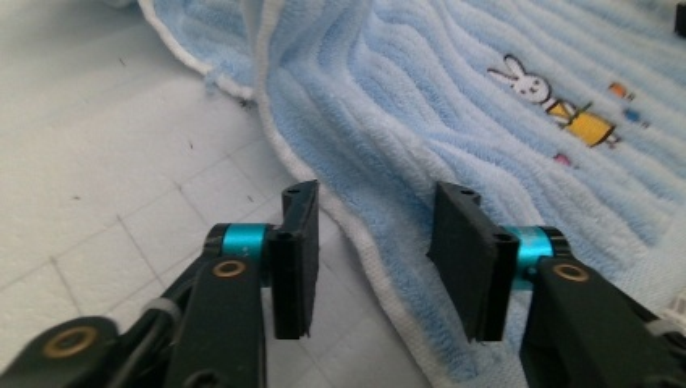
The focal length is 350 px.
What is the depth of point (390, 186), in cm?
10.3
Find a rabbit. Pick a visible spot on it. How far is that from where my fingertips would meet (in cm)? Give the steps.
Where the fingertips would meet: pixel (373, 217), depth: about 11.4 cm
Rabbit: pixel (591, 128), depth: about 15.0 cm
Ahead = object depth - fingertip depth = 15.0 - 11.4 = 3.6 cm
Right of the fingertips: about 9.8 cm
Down from the fingertips: about -3.6 cm
Distance = sqrt(ahead^2 + right^2 + down^2) = sqrt(3.6^2 + 9.8^2 + (-3.6)^2) = 11.0 cm
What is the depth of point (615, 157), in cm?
14.3
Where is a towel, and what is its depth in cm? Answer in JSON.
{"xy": [513, 99], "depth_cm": 15.0}
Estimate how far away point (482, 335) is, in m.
0.07
